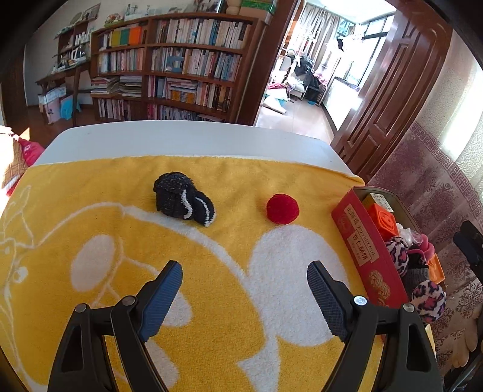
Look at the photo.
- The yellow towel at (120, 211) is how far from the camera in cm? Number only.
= 19.6
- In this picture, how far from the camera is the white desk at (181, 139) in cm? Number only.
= 33.1
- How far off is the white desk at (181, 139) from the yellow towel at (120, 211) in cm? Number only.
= 19.9
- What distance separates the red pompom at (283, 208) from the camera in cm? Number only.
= 22.7
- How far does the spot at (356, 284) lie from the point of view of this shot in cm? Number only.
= 20.8
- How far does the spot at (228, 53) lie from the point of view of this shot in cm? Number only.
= 89.9
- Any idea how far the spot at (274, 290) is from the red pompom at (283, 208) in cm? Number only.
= 10.0
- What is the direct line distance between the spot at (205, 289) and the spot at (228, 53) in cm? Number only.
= 136.0
